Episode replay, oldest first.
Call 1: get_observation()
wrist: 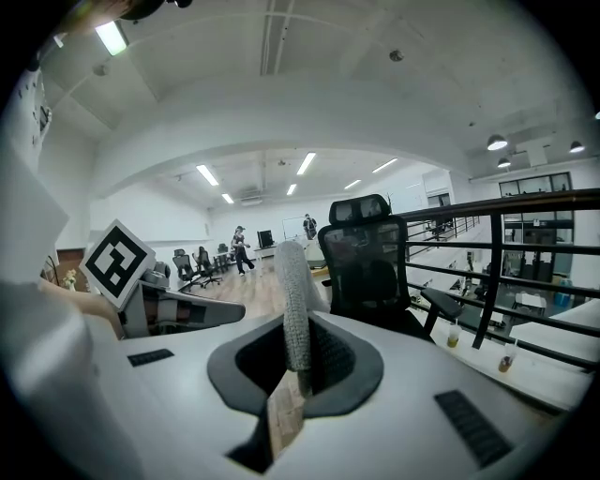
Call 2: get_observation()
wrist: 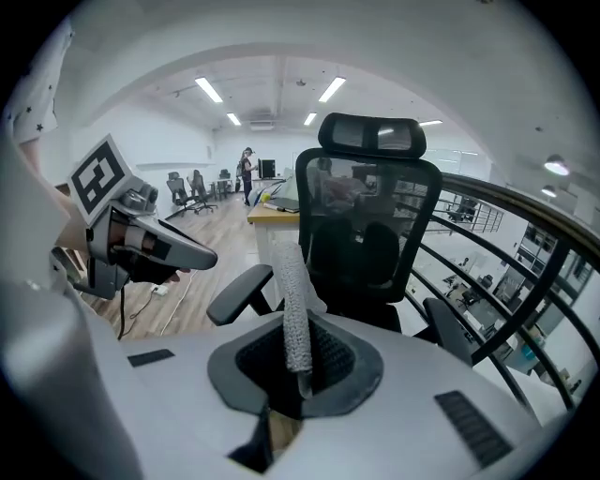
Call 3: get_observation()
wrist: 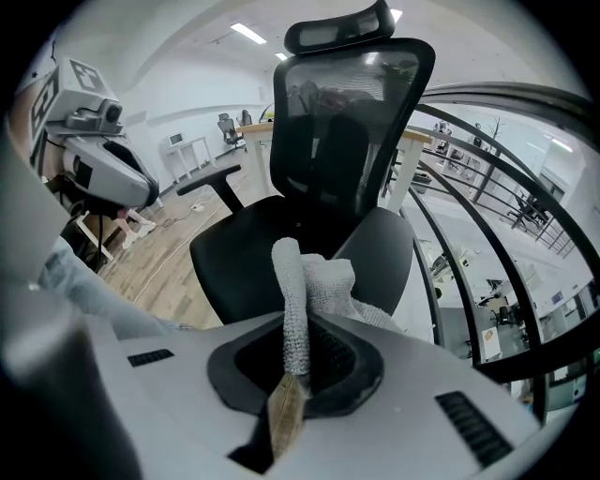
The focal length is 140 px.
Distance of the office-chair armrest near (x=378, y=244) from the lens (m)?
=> 0.16
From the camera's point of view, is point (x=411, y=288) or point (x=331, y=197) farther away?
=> point (x=411, y=288)
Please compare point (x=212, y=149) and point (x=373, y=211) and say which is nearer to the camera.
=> point (x=373, y=211)
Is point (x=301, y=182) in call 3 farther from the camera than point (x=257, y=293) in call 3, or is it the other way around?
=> point (x=301, y=182) in call 3
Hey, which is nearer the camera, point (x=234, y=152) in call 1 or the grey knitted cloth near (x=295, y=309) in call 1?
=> grey knitted cloth near (x=295, y=309) in call 1
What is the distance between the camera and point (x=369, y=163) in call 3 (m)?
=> 0.31
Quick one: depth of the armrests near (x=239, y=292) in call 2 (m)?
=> 0.34
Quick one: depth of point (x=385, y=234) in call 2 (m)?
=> 0.45
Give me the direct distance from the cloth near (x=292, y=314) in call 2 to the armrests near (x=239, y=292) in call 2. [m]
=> 0.32
